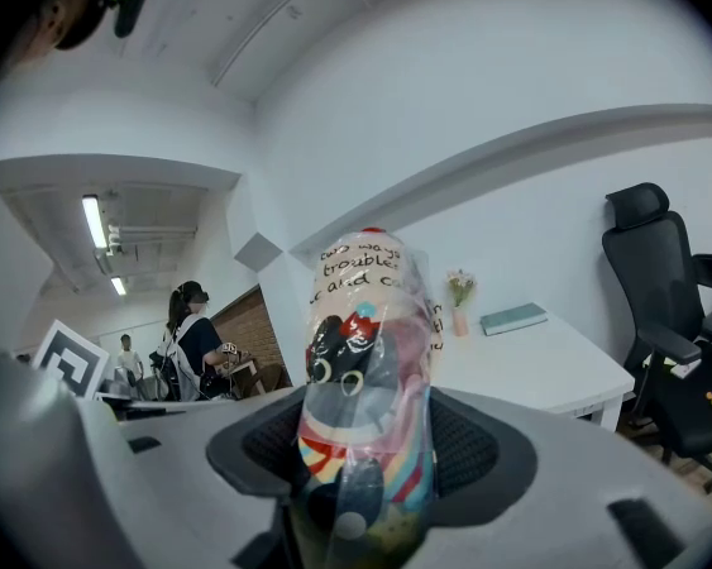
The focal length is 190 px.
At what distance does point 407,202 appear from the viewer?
925 millimetres

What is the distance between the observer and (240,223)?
1.206m

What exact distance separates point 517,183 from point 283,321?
1.564 m

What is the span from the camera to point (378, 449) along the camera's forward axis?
5.7 centimetres

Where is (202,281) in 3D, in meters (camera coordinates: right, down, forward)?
(-2.321, -0.074, 2.463)

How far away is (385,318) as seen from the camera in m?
0.079

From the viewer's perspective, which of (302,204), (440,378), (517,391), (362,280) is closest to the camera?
(362,280)

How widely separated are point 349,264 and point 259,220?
126.7 centimetres

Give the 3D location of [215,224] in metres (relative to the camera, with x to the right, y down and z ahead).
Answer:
(-1.742, -0.762, 2.034)

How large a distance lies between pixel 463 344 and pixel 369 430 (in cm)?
74.9

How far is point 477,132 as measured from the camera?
57.1 centimetres

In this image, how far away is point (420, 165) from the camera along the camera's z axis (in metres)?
0.720

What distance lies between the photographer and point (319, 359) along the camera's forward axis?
75 millimetres

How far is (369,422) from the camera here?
2.38 inches

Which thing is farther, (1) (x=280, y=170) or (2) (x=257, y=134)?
(2) (x=257, y=134)

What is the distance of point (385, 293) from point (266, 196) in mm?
1444

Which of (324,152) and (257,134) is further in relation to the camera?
(257,134)

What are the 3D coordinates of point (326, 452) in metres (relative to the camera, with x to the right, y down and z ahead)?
(-0.012, 0.065, 0.058)

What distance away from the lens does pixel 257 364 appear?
2044 mm

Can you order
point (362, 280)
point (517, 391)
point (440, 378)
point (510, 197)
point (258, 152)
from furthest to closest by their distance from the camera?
point (258, 152) → point (510, 197) → point (440, 378) → point (517, 391) → point (362, 280)

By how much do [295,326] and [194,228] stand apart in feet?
9.421

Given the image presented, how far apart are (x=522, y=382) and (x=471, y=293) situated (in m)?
0.549

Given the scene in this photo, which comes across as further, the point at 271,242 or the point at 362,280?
the point at 271,242
